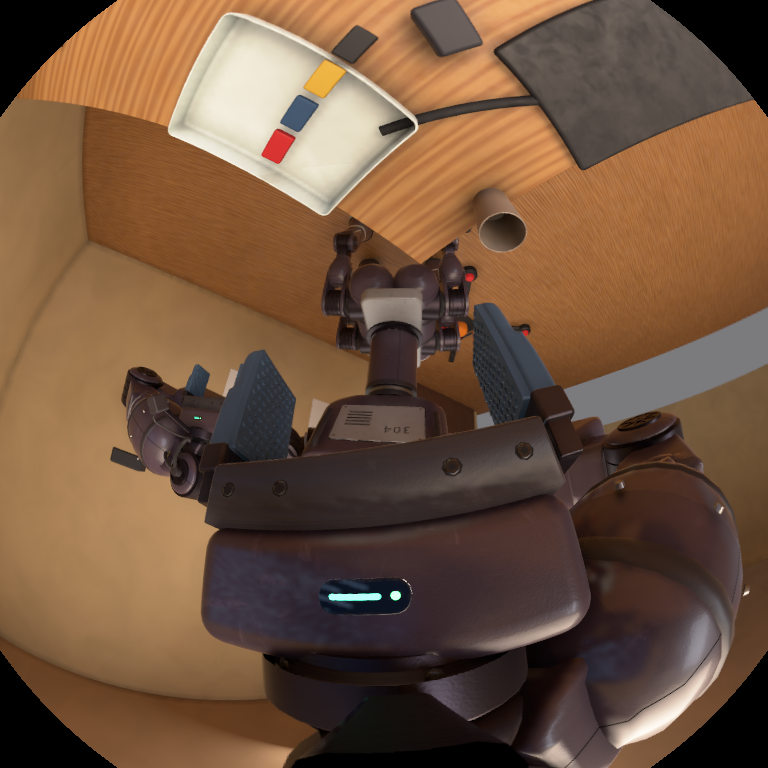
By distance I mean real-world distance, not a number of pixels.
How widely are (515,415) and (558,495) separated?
32.5 centimetres

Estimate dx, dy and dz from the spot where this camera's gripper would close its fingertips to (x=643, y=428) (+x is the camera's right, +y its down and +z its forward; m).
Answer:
(0.259, 0.057, 0.060)

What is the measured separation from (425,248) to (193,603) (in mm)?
1895

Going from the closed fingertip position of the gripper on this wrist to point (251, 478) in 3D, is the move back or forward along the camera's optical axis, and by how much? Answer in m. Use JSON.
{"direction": "back", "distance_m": 0.062}

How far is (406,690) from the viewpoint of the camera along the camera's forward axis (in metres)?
0.026

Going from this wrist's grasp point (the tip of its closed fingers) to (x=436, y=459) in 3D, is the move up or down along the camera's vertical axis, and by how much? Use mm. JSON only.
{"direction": "down", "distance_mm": 31}

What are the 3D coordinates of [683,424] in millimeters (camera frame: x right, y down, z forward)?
(4321, 584, 2370)

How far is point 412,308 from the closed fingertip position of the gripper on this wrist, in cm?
73.5

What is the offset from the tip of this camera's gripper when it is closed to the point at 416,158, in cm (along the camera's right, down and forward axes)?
(5.1, -30.8, 17.9)

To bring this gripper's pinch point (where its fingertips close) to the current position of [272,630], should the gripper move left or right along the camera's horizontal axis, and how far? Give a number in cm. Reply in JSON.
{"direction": "left", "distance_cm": 1.9}

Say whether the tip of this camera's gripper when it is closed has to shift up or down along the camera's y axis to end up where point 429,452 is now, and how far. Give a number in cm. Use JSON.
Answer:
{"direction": "down", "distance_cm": 2.9}

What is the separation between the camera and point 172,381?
1301 millimetres

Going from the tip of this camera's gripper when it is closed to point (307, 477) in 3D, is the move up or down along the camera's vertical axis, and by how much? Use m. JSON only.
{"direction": "down", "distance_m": 0.036}

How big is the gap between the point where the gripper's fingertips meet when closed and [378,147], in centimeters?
35.6

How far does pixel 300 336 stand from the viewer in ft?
6.481

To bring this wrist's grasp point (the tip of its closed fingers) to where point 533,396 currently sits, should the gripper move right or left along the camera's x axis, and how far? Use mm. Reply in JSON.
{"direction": "right", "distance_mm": 49}

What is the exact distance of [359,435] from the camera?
573mm

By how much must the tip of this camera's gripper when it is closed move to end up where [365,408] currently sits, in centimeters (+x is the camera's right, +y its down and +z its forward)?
(-3.9, 7.1, 53.4)

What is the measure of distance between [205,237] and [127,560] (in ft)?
5.897

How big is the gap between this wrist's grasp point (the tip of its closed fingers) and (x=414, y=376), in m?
0.741
